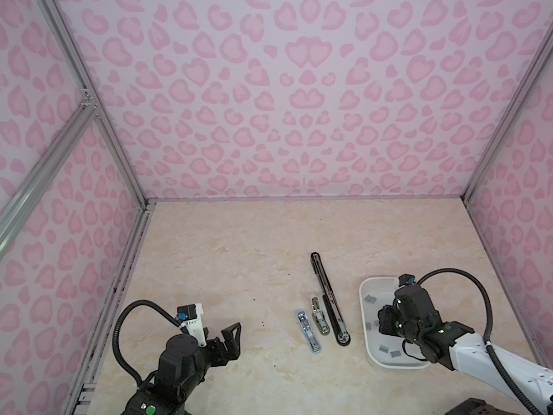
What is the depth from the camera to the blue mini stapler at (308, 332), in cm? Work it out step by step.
Actual span ~ 11.7 cm
Edge pixels: (299, 310), (317, 353)
Apparent span = sqrt((317 - 299)**2 + (353 - 310)**2) = 47 px
Focal length ~ 340 px
Distance = focal length * actual span / apparent span = 340 * 11.7 / 47 = 84.6 cm
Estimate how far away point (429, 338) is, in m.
0.643
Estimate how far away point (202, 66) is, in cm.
91.4
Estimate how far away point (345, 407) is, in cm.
80.1
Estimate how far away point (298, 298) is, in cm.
98.5
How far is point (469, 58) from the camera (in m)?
0.899
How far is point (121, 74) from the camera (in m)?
0.927
